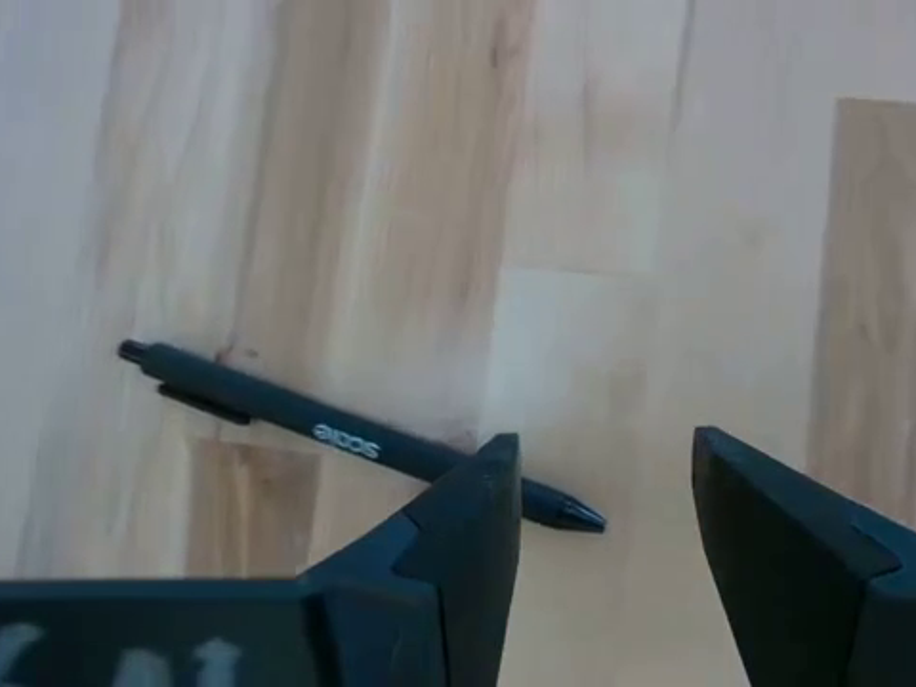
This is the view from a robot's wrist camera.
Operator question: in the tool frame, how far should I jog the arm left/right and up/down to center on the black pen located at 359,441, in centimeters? left by 6.0, down by 2.4
